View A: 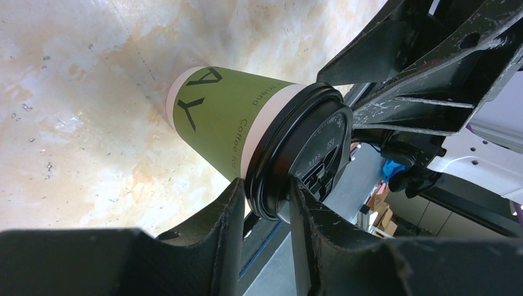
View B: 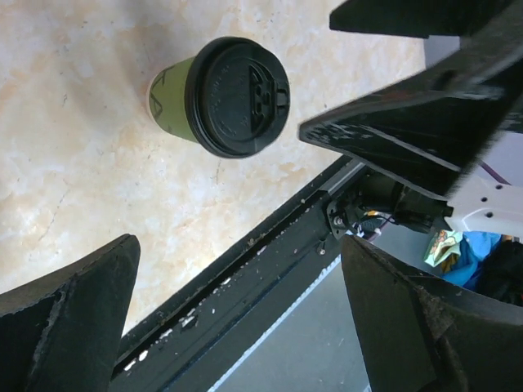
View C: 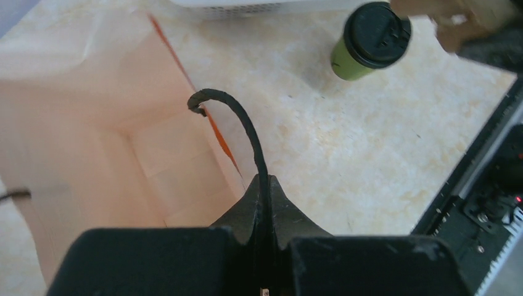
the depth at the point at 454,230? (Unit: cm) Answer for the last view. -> 45.2 cm.
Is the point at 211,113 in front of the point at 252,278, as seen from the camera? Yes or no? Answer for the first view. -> Yes.
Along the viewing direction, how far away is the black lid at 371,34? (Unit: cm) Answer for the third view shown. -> 33.9 cm.
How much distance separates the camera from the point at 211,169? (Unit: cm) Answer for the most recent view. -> 41.6 cm.
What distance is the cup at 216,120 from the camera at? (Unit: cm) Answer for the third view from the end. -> 16.2 cm.
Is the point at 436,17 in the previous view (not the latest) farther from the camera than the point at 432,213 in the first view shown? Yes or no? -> No.
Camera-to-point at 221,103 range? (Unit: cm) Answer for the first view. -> 16.5 cm.
